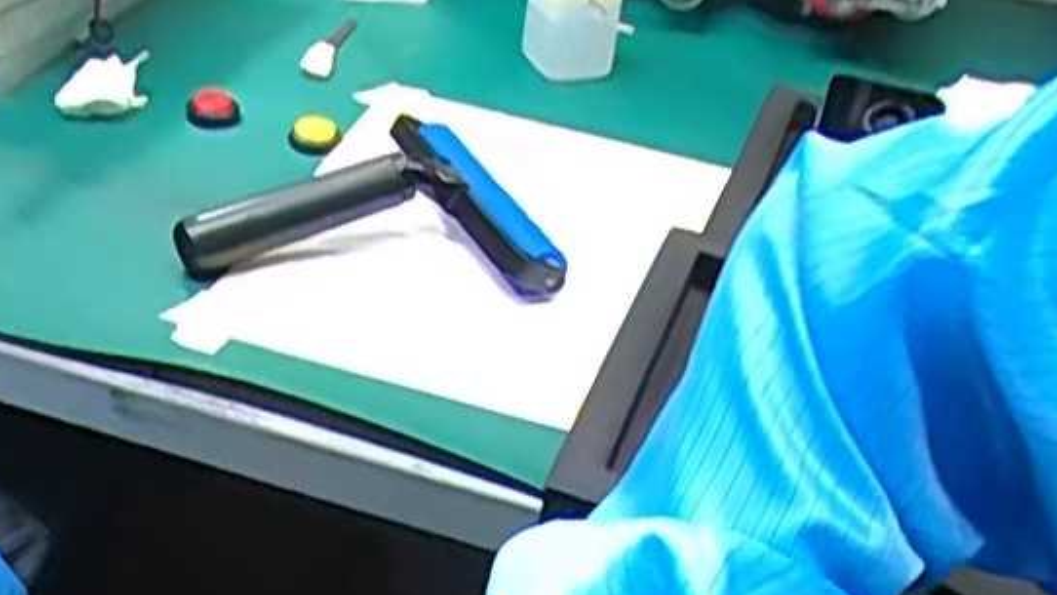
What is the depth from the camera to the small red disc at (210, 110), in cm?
73.5
